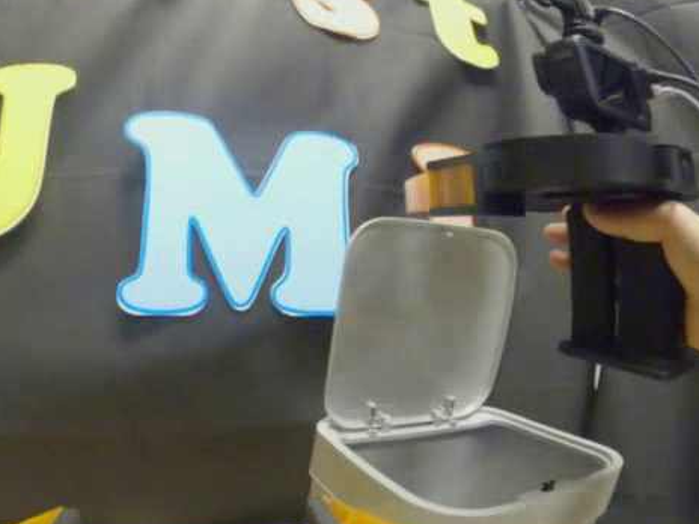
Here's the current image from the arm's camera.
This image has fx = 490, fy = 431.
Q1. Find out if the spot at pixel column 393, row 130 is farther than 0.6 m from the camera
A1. yes

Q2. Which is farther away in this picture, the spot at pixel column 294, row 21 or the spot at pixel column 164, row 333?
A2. spot at pixel column 294, row 21

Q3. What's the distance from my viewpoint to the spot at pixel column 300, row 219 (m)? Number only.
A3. 0.796

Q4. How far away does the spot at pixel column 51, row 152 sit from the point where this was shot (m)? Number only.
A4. 0.618

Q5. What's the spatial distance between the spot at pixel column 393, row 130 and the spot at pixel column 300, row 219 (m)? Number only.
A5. 0.330

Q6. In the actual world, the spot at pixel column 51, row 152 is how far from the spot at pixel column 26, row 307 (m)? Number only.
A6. 0.280

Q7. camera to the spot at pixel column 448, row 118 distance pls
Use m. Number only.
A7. 1.051

